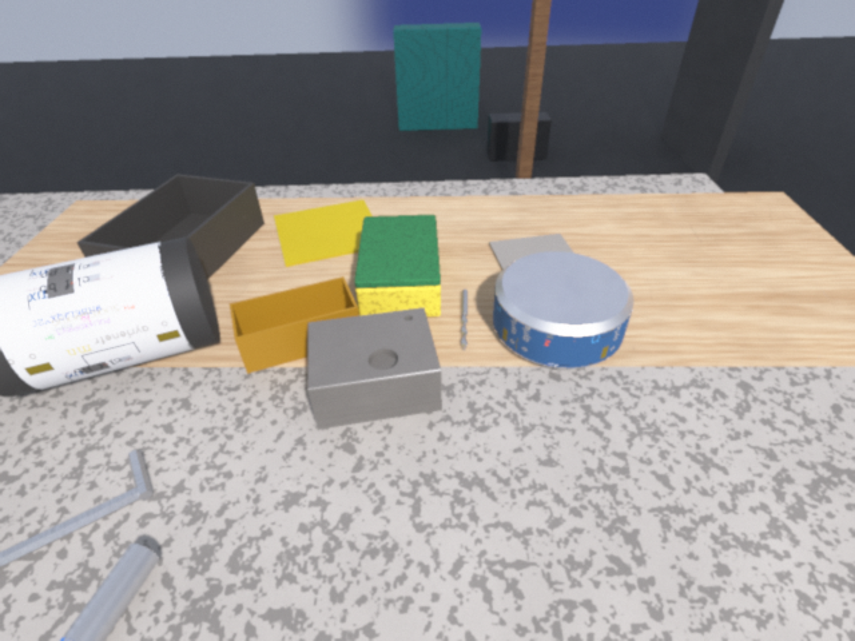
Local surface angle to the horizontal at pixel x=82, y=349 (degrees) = 85
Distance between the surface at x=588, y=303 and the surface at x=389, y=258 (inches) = 5
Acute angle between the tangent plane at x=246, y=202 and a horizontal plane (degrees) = 90
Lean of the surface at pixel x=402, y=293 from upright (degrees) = 2
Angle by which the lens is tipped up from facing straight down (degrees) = 49
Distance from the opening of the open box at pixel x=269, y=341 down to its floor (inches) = 1
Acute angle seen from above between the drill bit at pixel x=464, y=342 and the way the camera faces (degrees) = 5
